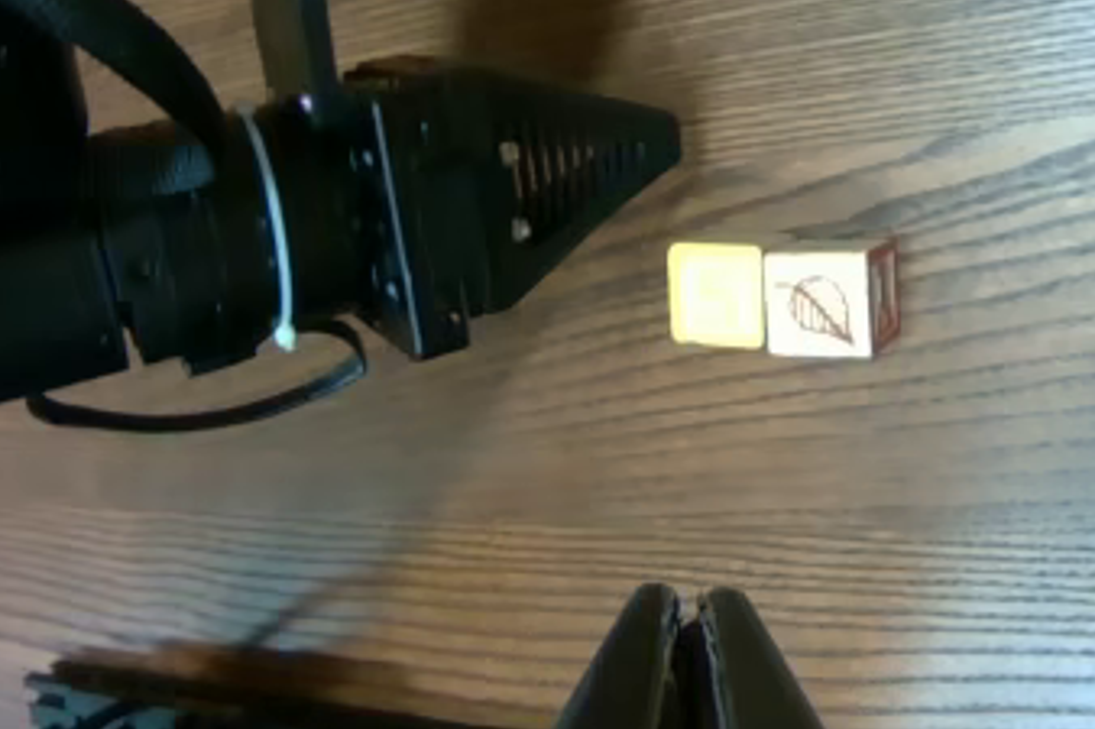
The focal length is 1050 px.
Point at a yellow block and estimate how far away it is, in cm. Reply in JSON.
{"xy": [717, 267], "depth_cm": 30.6}
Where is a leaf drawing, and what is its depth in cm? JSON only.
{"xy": [818, 309], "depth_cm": 29.4}
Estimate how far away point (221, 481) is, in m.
0.47
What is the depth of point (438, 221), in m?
0.26
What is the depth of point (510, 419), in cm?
38.9
